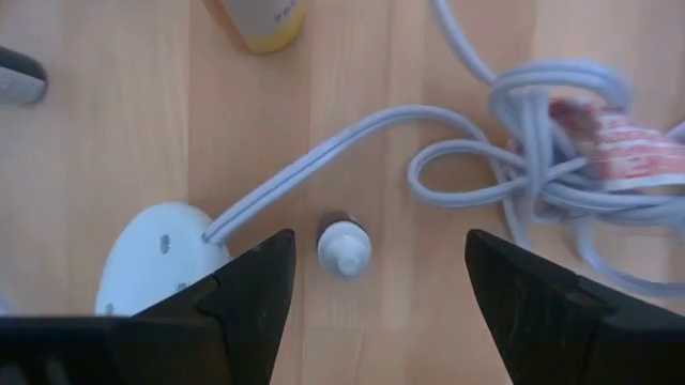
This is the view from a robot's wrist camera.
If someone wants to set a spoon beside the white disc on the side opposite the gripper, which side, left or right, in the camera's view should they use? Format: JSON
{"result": "left"}
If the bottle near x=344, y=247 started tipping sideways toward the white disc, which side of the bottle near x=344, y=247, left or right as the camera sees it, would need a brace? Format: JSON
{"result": "left"}
